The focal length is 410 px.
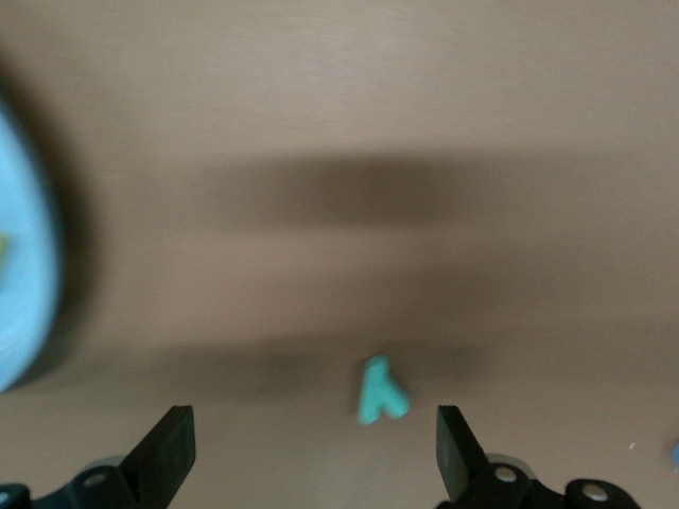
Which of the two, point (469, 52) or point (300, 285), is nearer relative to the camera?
point (469, 52)

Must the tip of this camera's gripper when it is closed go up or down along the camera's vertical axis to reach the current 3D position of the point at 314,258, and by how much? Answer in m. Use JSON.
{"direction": "up", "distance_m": 0.063}

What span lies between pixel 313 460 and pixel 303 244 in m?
0.122

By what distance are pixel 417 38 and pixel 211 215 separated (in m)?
0.110

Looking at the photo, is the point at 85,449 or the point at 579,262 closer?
the point at 579,262

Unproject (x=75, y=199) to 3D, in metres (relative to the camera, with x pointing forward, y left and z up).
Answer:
(0.178, 0.117, 0.026)

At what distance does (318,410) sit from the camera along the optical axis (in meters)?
0.211

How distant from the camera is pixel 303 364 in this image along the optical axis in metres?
0.202

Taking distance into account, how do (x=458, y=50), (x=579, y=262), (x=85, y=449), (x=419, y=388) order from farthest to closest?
(x=85, y=449), (x=419, y=388), (x=579, y=262), (x=458, y=50)

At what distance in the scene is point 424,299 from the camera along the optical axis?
188 millimetres

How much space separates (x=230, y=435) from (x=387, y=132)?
0.567 feet

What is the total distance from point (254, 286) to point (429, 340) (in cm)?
8.6

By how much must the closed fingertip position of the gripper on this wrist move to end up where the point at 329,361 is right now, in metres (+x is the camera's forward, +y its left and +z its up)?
(0.037, -0.004, 0.012)

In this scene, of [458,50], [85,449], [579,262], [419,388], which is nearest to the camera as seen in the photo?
[458,50]

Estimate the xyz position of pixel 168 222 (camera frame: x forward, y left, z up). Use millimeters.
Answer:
(181, 77, 16)

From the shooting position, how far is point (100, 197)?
178 millimetres

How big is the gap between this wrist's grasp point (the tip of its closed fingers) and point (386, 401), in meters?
0.051

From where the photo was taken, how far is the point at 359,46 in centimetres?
15.6

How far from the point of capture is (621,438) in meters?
0.208

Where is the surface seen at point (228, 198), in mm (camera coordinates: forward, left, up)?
(177, 49, 26)

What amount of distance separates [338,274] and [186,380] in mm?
97

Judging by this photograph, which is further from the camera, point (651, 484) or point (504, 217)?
point (651, 484)

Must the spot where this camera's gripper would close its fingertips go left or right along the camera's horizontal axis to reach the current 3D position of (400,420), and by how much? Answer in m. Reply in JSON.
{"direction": "right", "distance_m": 0.040}

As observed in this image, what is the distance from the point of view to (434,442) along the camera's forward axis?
214 mm

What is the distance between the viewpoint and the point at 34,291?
169 millimetres

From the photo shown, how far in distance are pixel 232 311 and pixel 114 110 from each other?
99 mm

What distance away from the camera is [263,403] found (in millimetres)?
210
